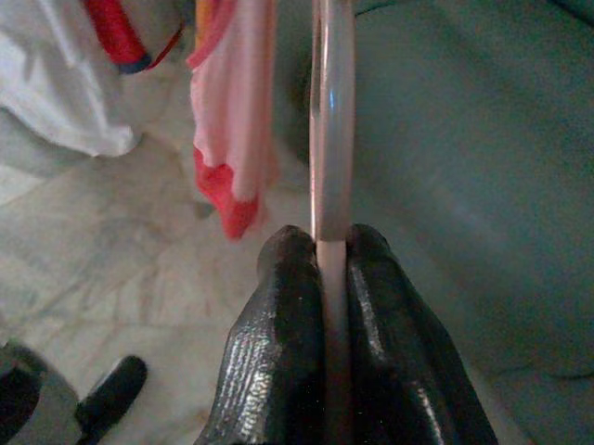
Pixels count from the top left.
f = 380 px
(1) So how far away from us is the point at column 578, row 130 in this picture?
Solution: Close to 18.0 inches.
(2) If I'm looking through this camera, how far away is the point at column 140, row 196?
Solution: 32.2 inches from the camera.
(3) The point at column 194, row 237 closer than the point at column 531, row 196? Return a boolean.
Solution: false
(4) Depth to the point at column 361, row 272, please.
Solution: Approximately 2.8 inches.
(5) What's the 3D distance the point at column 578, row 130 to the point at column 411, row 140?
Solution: Best guess: 8.5 inches.
